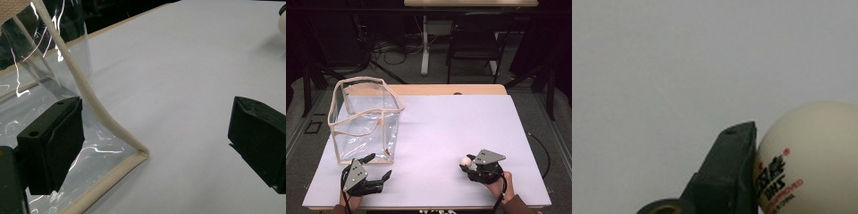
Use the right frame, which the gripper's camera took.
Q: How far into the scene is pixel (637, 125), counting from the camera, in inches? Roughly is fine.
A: ~7 in
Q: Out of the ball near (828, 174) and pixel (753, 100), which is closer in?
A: the ball near (828, 174)
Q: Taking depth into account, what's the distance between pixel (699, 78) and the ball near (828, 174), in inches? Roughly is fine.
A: ~5 in
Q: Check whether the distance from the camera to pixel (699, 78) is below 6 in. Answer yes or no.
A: no
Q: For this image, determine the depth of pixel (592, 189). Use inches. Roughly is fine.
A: ~6 in
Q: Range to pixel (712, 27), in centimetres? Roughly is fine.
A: ~20 cm
